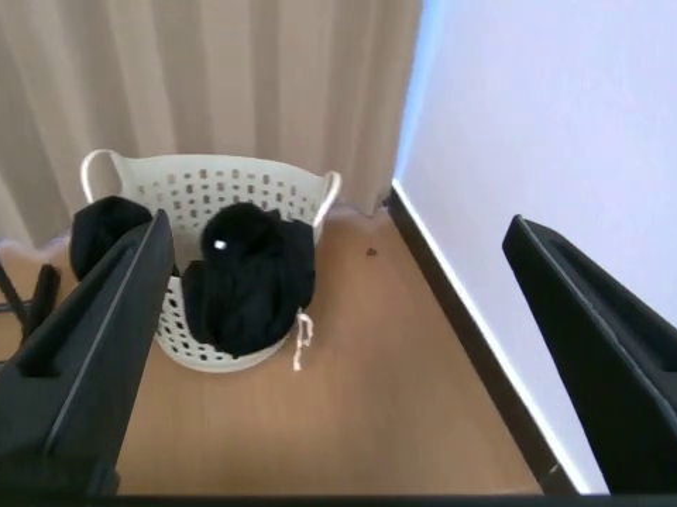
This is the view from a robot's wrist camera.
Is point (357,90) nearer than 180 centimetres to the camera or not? yes
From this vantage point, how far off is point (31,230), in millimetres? ~1073 millimetres
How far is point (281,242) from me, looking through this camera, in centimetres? ~70.3 centimetres
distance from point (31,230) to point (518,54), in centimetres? ~112.8 centimetres
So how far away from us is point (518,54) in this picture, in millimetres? ~816 millimetres
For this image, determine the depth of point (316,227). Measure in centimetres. ~73.9 centimetres
